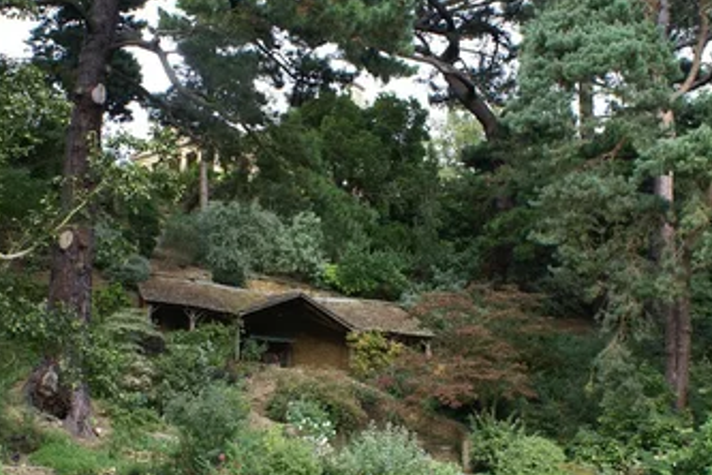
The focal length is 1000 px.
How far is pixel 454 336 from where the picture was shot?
21.0 metres

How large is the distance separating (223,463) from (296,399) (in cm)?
610

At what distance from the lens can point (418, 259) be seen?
106 feet

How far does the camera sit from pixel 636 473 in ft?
55.6

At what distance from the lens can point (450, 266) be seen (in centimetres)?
3188

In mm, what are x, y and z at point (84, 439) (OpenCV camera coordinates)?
(-4597, 3417, 16517)

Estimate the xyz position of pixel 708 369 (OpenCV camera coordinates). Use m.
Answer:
(7.97, 2.99, 22.80)

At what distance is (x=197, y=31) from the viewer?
17093 millimetres

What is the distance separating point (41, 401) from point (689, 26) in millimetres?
15931

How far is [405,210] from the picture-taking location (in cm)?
3458

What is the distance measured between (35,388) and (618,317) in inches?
435

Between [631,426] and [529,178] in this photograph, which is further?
[529,178]

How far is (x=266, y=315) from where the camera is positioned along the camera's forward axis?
86.8 feet

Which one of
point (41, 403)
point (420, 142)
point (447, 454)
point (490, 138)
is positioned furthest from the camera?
point (420, 142)

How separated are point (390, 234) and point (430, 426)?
1289 centimetres

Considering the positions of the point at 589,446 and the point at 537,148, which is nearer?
the point at 589,446

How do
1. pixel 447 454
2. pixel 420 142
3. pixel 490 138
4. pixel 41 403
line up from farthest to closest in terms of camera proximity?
pixel 420 142
pixel 490 138
pixel 447 454
pixel 41 403

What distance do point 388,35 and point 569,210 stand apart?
672 centimetres

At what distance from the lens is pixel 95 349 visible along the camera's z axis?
39.5 feet

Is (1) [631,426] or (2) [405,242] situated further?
(2) [405,242]

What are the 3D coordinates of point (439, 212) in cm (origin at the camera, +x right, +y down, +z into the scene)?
(282, -82, 3419)

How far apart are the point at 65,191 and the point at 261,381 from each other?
9.63 metres

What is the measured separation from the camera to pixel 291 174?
18.9 m
